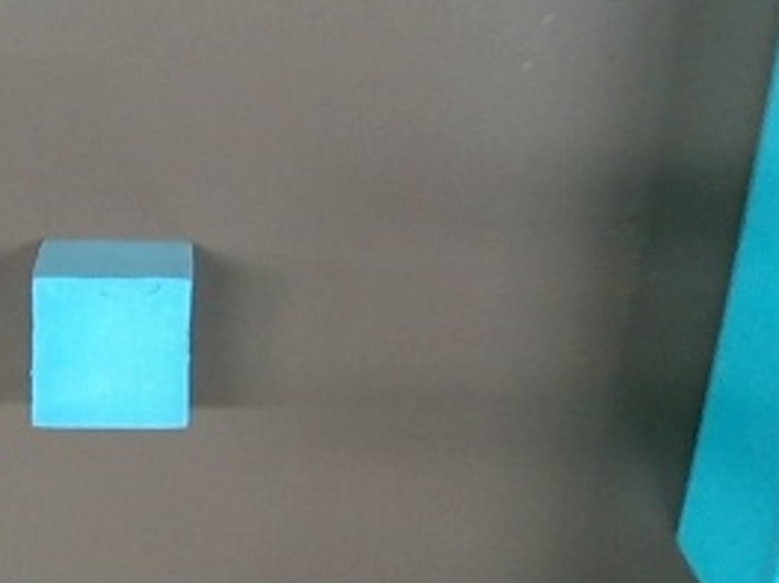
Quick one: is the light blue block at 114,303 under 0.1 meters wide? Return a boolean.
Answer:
True
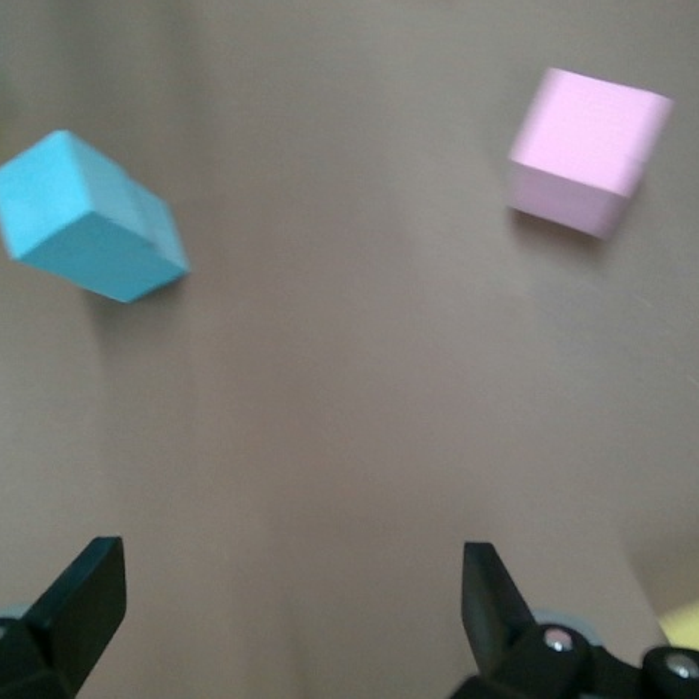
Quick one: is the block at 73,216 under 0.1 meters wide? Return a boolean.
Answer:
True
